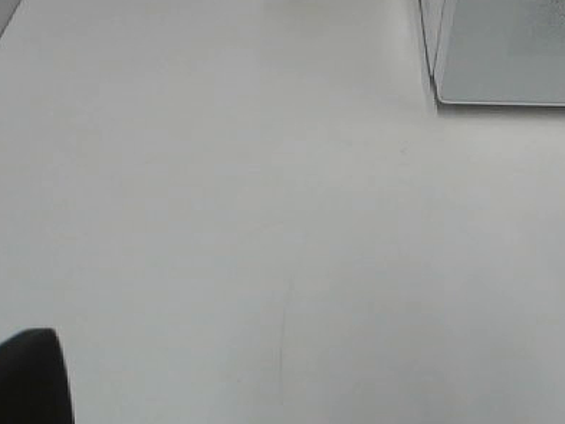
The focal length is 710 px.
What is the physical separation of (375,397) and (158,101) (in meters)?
0.289

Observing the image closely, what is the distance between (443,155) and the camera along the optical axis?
50.6 cm

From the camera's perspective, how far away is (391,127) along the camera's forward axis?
0.528 m

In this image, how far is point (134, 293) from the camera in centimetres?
44.2

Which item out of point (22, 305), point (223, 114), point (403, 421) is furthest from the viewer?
point (223, 114)

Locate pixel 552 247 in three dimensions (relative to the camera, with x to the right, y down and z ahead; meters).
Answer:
(0.175, 0.024, 0.450)

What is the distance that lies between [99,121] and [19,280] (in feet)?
0.471

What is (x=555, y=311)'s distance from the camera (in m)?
0.420

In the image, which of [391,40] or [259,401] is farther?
[391,40]

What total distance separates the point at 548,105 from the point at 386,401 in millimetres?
273

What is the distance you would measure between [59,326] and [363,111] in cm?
26.2

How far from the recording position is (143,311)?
43.4cm

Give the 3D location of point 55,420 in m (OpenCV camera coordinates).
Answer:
(-0.036, 0.033, 0.121)

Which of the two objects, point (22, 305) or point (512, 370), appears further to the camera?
point (22, 305)

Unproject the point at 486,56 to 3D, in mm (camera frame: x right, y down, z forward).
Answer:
(144, -110, 487)

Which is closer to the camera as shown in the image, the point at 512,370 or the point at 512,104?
the point at 512,370

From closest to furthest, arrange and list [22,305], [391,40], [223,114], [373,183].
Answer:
[22,305] → [373,183] → [223,114] → [391,40]

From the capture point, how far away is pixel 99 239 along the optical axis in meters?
0.470

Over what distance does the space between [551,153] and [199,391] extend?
29.8 centimetres

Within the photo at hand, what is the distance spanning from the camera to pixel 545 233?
45.8 centimetres

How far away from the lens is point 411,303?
42.8cm

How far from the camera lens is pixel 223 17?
2.048ft

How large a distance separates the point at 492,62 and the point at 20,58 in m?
0.374
